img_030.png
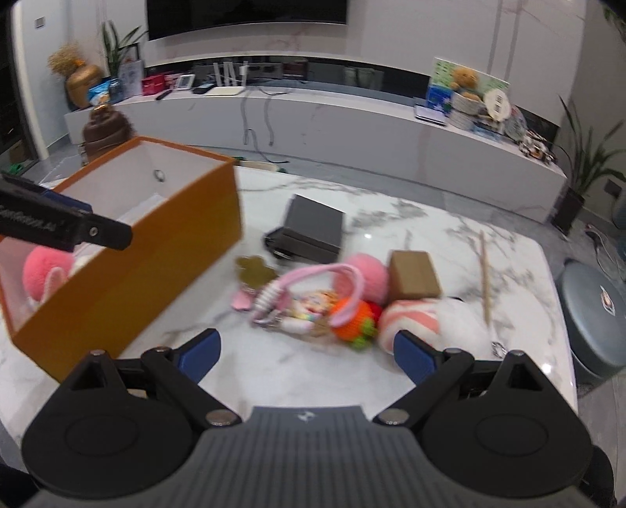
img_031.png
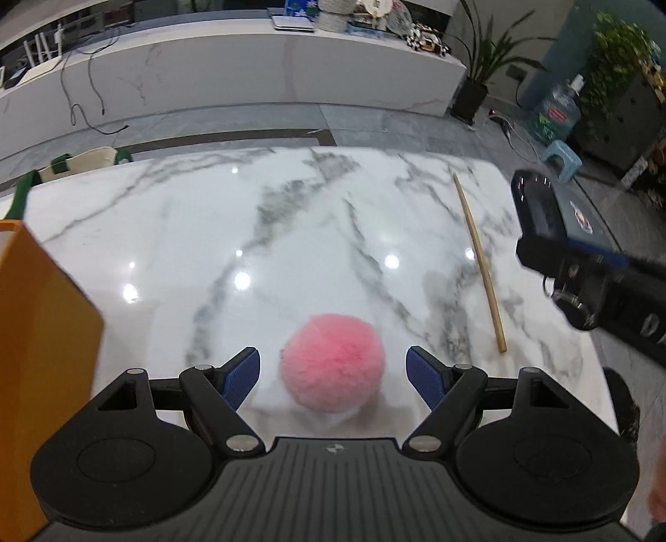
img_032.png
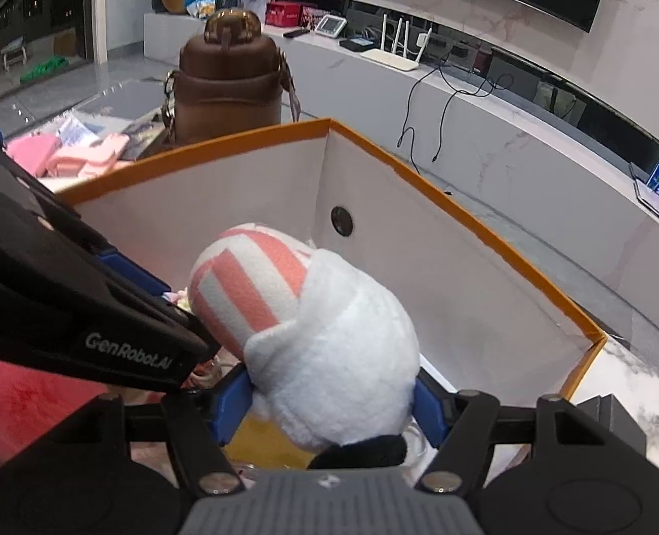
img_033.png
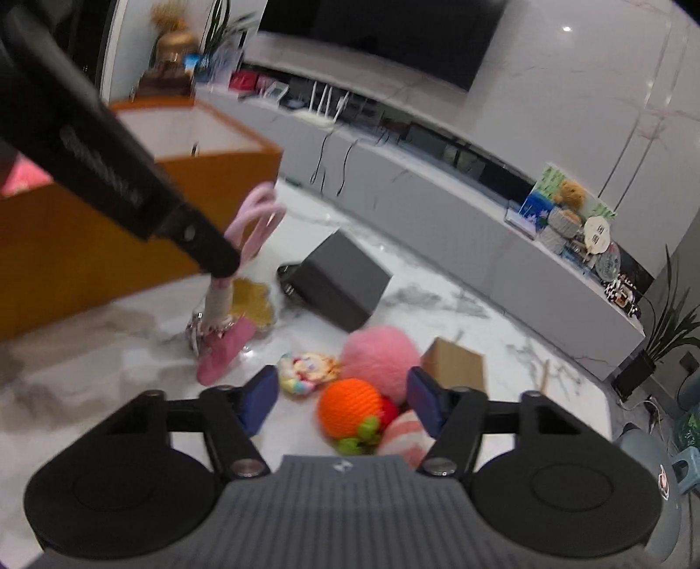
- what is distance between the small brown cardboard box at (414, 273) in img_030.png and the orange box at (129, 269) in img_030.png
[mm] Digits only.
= 273
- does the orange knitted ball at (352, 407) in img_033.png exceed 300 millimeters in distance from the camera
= No
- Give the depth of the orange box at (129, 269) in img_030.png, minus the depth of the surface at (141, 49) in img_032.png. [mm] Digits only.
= -1768
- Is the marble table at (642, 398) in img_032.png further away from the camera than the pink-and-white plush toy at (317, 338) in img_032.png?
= Yes
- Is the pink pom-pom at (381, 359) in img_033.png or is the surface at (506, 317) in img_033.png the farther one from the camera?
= surface at (506, 317) in img_033.png
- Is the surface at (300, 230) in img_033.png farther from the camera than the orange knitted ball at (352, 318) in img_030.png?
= Yes
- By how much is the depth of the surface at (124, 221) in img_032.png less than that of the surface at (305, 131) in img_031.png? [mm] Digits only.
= 811
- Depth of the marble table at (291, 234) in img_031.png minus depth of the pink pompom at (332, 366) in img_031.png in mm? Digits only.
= 95
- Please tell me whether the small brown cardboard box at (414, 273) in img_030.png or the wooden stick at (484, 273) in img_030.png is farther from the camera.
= wooden stick
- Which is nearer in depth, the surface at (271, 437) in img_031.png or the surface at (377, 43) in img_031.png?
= surface at (271, 437) in img_031.png
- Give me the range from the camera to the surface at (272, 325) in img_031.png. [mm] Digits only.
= 215
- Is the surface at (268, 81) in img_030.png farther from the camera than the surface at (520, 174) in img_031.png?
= Yes
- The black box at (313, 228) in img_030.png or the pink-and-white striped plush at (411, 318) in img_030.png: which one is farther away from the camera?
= black box
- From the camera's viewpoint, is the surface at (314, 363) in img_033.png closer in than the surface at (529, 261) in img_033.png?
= Yes
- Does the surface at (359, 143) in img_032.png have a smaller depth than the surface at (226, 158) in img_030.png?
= Yes
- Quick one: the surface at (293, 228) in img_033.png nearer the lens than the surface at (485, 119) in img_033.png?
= Yes
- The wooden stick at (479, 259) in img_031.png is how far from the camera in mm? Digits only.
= 289
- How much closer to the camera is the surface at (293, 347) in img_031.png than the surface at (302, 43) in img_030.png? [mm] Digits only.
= 1012
